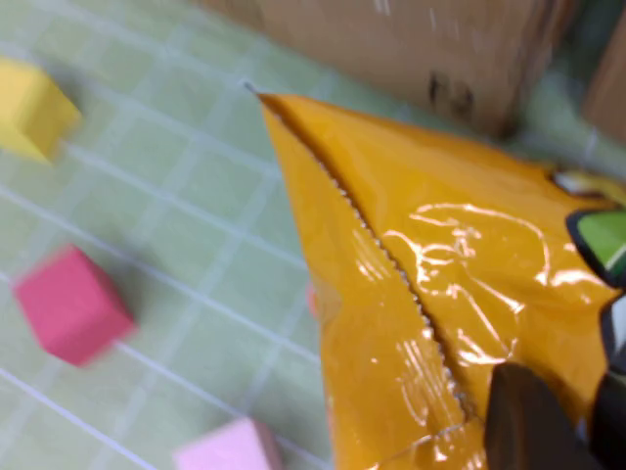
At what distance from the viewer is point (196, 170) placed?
0.326 metres

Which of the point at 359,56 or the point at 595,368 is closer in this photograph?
the point at 595,368

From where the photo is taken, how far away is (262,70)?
0.345m

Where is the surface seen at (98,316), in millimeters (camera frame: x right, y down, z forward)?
(-97, 31, 271)

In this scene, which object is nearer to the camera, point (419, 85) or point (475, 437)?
point (475, 437)

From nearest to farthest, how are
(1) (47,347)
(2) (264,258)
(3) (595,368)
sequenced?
1. (3) (595,368)
2. (1) (47,347)
3. (2) (264,258)

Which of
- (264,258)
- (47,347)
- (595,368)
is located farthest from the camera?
(264,258)

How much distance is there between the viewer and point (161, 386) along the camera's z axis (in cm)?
28.8

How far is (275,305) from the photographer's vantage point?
0.299 meters

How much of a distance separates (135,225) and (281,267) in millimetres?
82

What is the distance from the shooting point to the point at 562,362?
0.347 ft

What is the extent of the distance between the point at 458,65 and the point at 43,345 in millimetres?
231

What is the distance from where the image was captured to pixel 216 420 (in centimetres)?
28.0

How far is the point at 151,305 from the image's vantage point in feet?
0.991

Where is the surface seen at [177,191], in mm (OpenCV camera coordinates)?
(-73, -31, 323)

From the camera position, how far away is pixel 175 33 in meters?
0.358

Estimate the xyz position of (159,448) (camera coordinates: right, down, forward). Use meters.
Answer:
(-0.070, 0.093, 0.277)

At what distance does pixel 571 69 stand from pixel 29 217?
1.030 ft

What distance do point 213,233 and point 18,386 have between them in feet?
0.395

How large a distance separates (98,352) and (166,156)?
0.112 metres

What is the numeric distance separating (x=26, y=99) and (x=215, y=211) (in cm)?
11.2

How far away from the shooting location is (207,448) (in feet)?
0.794

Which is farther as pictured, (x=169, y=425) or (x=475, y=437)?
(x=169, y=425)
